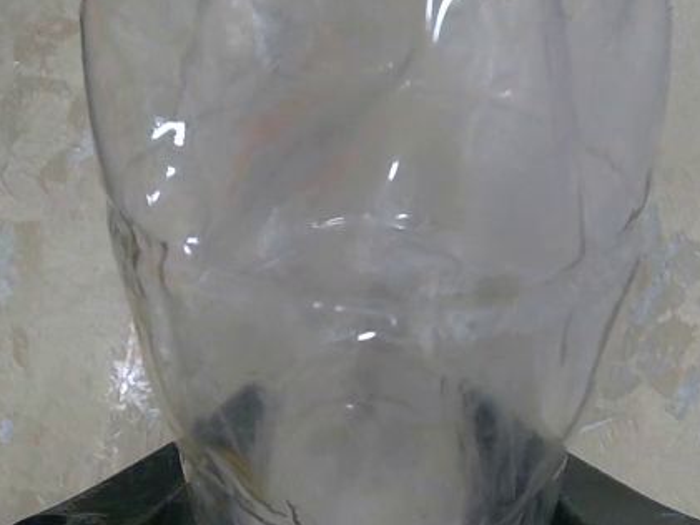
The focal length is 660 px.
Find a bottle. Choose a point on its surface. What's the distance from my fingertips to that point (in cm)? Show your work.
Where the fingertips would meet: at (366, 403), depth ≈ 14.9 cm
Bottle: at (376, 127), depth ≈ 23.5 cm
Ahead = object depth − fingertip depth = 23.5 − 14.9 = 8.6 cm
Right of the fingertips ≈ 0.3 cm
Down from the fingertips ≈ -8.9 cm
Straight-line distance = √(ahead² + right² + down²) = √(8.6² + 0.3² + (-8.9)²) = 12.4 cm
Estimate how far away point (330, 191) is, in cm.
23.6
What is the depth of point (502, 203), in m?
0.239
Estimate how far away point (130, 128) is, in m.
0.230
